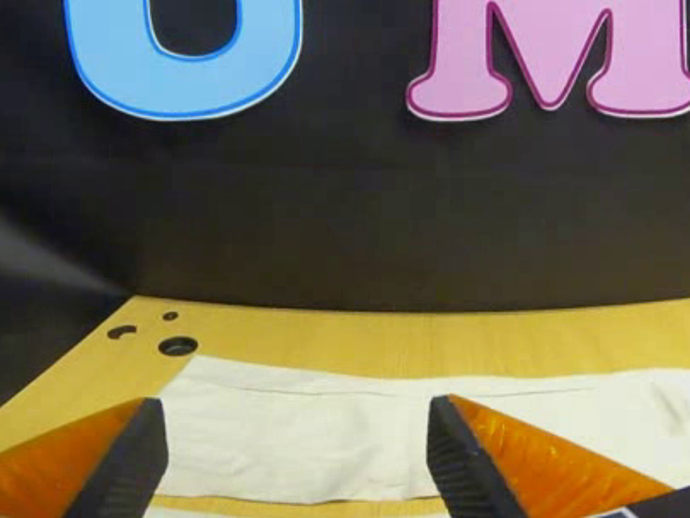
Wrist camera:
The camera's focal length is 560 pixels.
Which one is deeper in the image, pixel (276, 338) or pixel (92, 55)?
Pixel (276, 338).
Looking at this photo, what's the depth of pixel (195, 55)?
551 mm.
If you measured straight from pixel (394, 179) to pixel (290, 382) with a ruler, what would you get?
295 mm.
